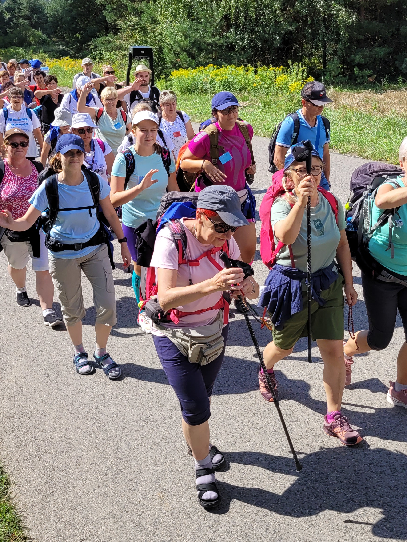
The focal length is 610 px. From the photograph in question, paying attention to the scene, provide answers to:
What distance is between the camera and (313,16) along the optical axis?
2514cm

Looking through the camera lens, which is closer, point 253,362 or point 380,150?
point 253,362

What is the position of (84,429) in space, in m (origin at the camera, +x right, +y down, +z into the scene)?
(-0.83, 1.10, 4.42)

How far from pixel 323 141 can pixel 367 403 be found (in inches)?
102

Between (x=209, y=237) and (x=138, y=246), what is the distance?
187 cm

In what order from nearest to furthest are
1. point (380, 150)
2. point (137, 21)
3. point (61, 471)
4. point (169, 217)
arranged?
point (169, 217)
point (61, 471)
point (380, 150)
point (137, 21)

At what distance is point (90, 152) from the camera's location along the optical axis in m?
5.92

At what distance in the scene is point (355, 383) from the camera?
474 centimetres

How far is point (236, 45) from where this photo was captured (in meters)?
26.1

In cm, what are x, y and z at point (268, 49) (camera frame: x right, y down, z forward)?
(288, -978, 2645)

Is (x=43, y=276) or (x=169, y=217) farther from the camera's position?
(x=43, y=276)

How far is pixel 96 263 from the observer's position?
5114 millimetres

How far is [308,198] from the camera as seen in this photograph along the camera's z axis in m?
3.49

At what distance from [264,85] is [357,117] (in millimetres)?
5252

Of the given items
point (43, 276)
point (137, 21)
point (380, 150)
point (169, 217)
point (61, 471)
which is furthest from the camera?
point (137, 21)

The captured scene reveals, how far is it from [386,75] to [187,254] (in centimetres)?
2721

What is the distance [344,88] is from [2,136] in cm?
2105

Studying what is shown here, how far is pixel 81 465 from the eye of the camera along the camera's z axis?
4036 millimetres

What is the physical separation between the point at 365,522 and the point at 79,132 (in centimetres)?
431

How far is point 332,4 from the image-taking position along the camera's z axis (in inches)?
936

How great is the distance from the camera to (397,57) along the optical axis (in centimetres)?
2720

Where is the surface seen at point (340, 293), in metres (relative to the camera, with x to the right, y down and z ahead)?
(0.87, 0.14, 3.88)

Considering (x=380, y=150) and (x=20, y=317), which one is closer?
(x=20, y=317)
